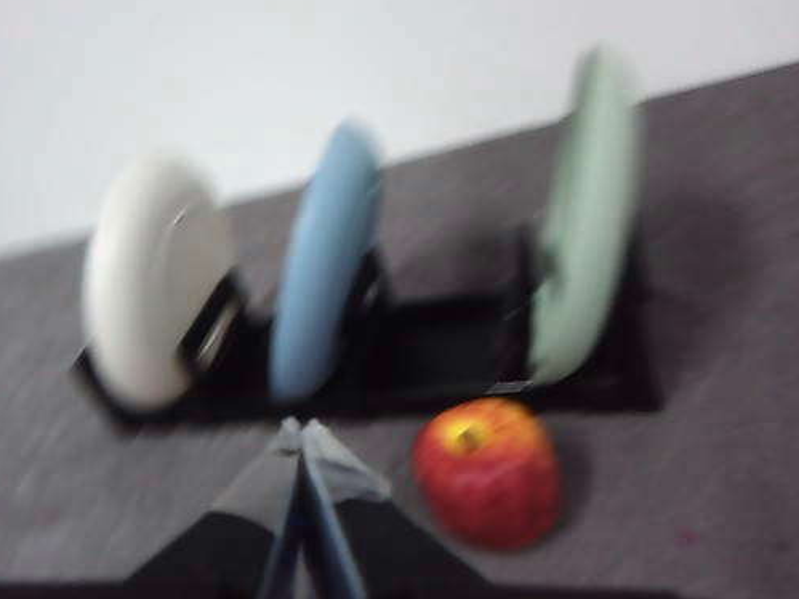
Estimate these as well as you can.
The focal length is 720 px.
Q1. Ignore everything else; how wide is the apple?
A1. Approximately 6.7 cm.

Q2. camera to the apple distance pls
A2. Approximately 35.0 cm.

